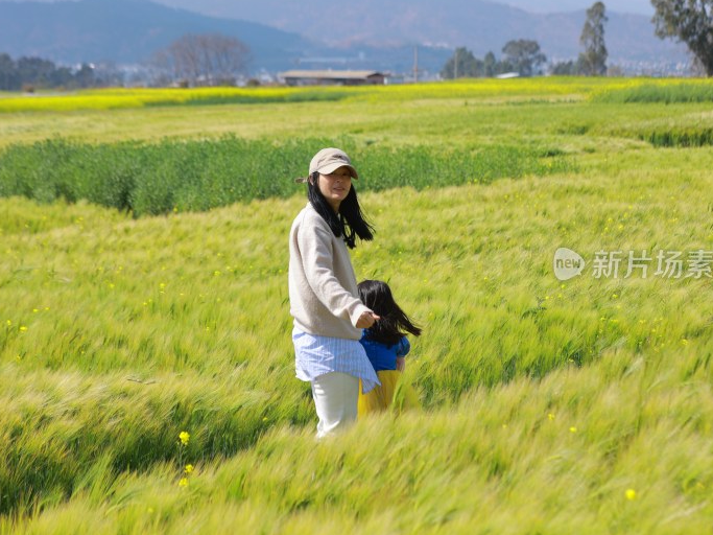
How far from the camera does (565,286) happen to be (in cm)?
581

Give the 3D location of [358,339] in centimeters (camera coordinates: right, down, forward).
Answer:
(1, 32, 335)

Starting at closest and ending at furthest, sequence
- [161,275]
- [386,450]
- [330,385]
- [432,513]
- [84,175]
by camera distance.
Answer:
[432,513] < [386,450] < [330,385] < [161,275] < [84,175]

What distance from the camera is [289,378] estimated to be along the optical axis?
4079 millimetres

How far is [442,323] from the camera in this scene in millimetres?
4822

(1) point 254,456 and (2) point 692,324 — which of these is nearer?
(1) point 254,456

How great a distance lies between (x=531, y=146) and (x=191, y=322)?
49.7 ft

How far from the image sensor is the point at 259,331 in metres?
4.73

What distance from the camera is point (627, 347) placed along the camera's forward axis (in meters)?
4.49

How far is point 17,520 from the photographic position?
8.93 feet

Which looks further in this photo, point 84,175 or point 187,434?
point 84,175

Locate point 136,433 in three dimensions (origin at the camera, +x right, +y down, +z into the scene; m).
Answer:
(-0.99, 0.74, 3.33)

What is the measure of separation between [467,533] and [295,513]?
1.95 feet

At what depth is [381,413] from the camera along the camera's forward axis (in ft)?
10.7

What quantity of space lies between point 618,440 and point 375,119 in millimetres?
31737

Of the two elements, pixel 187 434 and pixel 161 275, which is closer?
pixel 187 434

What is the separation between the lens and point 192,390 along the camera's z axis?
3.52 meters

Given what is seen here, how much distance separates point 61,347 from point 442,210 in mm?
5908

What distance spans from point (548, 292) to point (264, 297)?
2.17 meters

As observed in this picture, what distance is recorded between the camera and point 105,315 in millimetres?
5122

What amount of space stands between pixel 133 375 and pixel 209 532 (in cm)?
158

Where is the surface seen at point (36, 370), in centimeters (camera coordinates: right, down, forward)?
(-163, 52, 377)

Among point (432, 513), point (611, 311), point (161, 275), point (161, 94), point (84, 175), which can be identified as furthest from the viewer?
point (161, 94)
